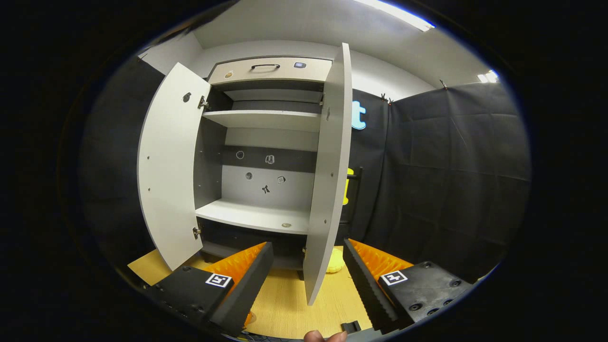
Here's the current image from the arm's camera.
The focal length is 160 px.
3D dist pixel (270,117) to the cabinet at (266,142)	10.1 in
3D dist pixel (190,190) to pixel (231,111)	14.9 in
3D dist pixel (385,136) to pixel (370,135)	6.2 in
3D dist pixel (360,195) to pixel (340,264)	26.8 in
